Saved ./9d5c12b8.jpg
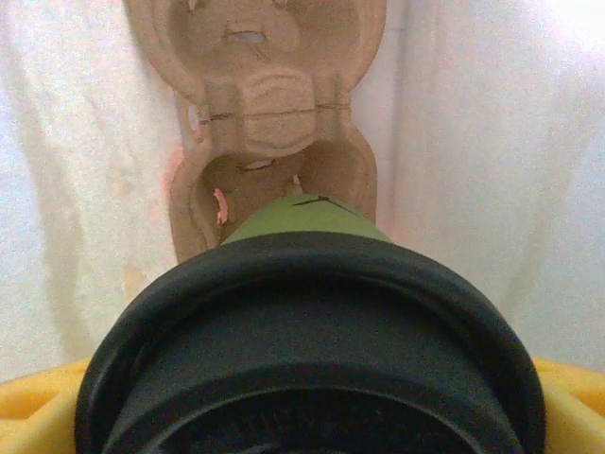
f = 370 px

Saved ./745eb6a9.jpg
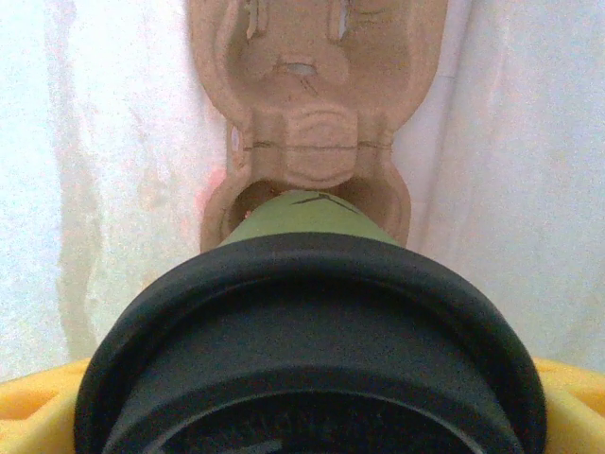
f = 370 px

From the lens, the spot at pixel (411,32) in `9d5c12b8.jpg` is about 191 millimetres away.
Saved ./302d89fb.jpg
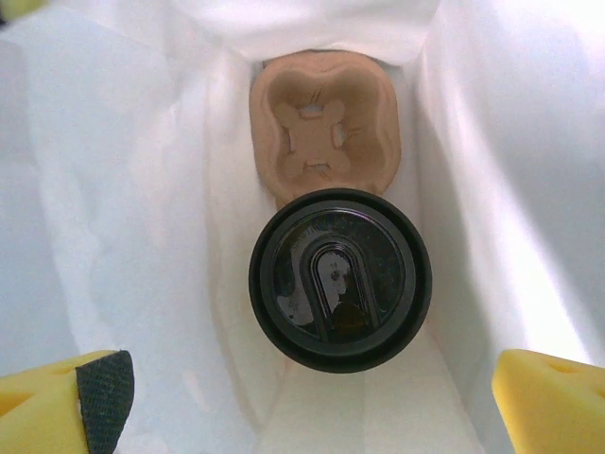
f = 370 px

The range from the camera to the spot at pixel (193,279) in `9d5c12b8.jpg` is 60 millimetres.
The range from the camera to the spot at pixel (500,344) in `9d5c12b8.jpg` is 63 millimetres.
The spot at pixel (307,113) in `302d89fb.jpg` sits 279 millimetres from the camera.
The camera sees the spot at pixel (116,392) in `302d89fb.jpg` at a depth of 87 millimetres.
